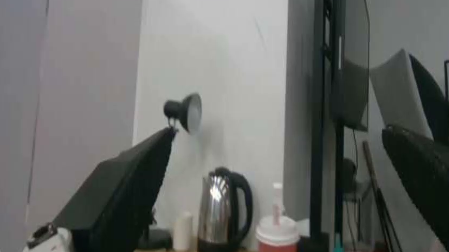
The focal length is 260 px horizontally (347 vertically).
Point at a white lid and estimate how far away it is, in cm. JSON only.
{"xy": [275, 235], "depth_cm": 50.0}
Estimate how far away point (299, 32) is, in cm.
111.9
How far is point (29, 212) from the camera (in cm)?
109.2
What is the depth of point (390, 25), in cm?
301.6
